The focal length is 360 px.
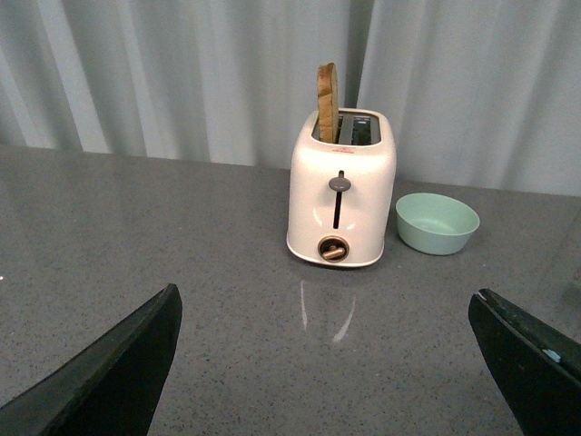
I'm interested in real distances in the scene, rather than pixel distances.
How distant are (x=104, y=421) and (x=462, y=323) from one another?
0.420 meters

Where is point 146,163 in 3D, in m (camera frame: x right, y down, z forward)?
(-0.317, -0.132, 0.798)

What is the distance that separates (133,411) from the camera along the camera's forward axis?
77 millimetres

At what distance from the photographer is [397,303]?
435mm

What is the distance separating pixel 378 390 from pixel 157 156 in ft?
2.243

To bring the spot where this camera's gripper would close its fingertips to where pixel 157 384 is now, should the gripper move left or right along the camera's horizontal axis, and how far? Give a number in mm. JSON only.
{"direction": "left", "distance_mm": 41}

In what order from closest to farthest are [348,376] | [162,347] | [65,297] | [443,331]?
[162,347]
[348,376]
[443,331]
[65,297]

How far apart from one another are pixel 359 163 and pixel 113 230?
0.398 meters

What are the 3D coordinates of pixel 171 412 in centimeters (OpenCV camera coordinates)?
(-10.4, 16.7, 31.6)

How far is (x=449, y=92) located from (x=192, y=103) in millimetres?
493

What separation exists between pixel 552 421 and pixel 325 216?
363 millimetres

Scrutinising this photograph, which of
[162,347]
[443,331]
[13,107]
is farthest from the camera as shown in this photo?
[13,107]

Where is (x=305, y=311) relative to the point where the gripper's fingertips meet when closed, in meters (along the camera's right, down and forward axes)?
(0.009, 0.081, 0.322)

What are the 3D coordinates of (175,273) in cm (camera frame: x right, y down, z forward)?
(-15.0, 6.7, 47.6)

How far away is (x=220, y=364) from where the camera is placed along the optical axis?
0.359 meters

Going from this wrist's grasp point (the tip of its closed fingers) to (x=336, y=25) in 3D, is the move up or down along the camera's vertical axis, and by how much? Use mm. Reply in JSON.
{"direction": "up", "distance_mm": 347}

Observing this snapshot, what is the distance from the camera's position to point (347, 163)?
0.403 metres

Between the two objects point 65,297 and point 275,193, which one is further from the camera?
point 275,193

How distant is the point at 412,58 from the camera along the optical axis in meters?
0.624

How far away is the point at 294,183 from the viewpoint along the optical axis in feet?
1.448

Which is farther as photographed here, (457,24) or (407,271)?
(457,24)

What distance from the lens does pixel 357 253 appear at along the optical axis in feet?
1.494

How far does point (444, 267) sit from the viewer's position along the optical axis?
0.496 metres

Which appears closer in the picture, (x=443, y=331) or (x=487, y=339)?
(x=487, y=339)

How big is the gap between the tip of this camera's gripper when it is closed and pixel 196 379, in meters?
0.292

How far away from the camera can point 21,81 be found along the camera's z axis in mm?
758

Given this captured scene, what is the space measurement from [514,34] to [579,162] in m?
0.271
